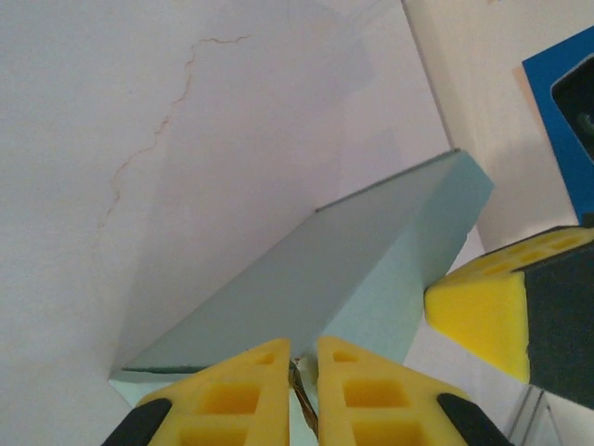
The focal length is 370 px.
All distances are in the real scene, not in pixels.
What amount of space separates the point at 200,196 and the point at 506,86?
1.937ft

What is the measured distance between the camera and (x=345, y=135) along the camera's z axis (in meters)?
0.387

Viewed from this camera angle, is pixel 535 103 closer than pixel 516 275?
No

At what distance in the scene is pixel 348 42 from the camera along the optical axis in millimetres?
450

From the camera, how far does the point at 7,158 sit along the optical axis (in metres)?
0.171

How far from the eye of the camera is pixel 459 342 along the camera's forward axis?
0.130m

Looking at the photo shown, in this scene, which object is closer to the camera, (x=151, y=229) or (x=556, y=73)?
(x=151, y=229)

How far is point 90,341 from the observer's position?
6.89 inches

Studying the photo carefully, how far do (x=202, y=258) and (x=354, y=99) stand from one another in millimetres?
281

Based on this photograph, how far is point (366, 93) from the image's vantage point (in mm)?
447

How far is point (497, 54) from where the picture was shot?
0.609 meters

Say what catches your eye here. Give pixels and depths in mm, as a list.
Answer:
- paper box (371, 251): 148 mm

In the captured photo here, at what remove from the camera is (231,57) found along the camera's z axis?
11.68 inches

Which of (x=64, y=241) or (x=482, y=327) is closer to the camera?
(x=482, y=327)

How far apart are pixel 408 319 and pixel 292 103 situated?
25.4 cm

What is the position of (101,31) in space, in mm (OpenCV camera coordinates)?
(-120, -117, 222)

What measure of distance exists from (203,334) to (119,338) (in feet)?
0.174

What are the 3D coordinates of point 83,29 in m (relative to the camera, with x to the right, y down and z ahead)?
(-0.127, -0.114, 0.214)
